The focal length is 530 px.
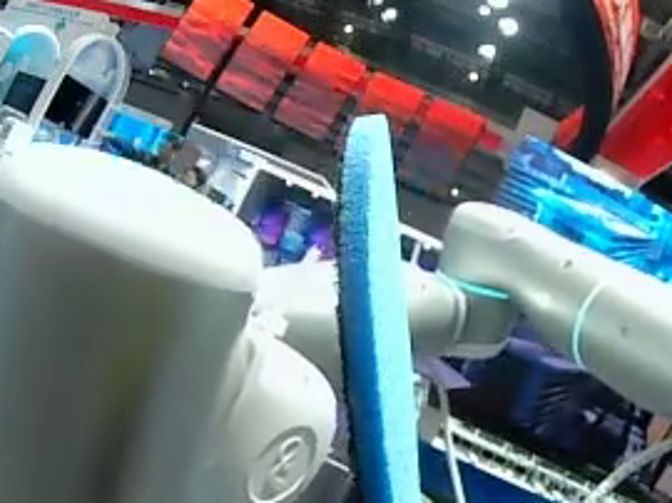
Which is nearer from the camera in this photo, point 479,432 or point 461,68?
point 479,432

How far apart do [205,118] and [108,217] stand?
7.418m

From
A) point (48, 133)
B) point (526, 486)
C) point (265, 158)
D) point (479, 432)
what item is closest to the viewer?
point (526, 486)

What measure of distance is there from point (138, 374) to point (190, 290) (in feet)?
0.082

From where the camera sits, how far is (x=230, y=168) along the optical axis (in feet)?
22.660

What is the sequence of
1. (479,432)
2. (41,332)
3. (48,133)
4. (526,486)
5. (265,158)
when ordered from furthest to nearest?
(265,158) > (48,133) > (479,432) > (526,486) > (41,332)

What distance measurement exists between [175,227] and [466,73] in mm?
7265

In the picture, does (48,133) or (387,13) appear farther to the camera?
(387,13)

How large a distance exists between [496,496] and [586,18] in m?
4.345

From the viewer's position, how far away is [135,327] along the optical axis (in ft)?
0.400

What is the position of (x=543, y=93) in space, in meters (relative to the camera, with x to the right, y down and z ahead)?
(2.500, -2.075, 6.080)

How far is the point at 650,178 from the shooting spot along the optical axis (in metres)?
5.413

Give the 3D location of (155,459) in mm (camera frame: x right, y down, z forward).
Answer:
(-53, 55, 134)

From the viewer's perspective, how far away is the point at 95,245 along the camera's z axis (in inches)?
4.59

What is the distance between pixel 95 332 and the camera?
0.385 feet

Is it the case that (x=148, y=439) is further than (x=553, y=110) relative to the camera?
No

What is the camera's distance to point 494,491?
2008 mm

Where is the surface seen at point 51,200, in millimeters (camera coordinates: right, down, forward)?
(-71, -15, 118)

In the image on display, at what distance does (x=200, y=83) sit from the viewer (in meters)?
7.038

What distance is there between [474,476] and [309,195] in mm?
5135

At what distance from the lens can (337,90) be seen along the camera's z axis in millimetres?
6977

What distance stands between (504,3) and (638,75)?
1.609m

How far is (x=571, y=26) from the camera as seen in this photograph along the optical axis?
4495 millimetres
